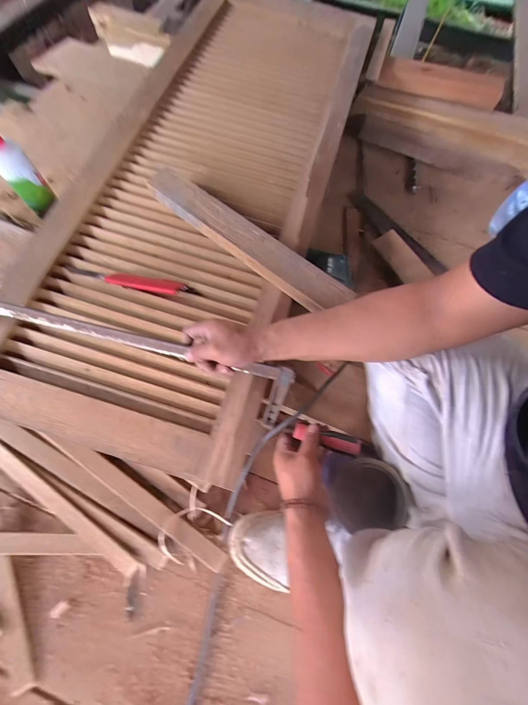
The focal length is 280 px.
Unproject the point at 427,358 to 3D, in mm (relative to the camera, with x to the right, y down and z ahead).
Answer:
(220, 8, 370)

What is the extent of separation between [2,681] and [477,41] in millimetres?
3266

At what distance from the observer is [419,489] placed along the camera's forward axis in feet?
1.28

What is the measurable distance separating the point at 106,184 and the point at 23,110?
0.61 meters

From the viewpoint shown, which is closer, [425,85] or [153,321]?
[153,321]

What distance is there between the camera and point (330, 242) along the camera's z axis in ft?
2.69

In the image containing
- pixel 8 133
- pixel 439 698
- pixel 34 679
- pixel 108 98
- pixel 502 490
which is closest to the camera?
pixel 439 698

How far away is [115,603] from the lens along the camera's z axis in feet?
1.45

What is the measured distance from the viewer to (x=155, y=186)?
531mm

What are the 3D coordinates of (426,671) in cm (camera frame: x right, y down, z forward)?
(7.0, 13.7, 11.9)

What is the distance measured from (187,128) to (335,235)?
0.46 m

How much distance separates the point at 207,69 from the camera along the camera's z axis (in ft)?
2.36

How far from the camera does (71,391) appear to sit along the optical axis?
17.19 inches

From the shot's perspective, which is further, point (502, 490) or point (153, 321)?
point (153, 321)

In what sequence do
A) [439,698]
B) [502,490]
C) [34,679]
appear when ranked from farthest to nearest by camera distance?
[34,679] > [502,490] > [439,698]

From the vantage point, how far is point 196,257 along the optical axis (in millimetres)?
537

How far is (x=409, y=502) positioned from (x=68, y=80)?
148.8 centimetres

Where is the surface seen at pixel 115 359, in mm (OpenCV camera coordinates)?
(-253, 12, 467)

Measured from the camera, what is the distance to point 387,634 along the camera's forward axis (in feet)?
0.45

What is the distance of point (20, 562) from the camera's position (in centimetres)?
44.9

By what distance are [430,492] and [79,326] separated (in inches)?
22.28

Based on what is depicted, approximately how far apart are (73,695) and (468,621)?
60.3 cm

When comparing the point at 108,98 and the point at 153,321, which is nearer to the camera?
the point at 153,321
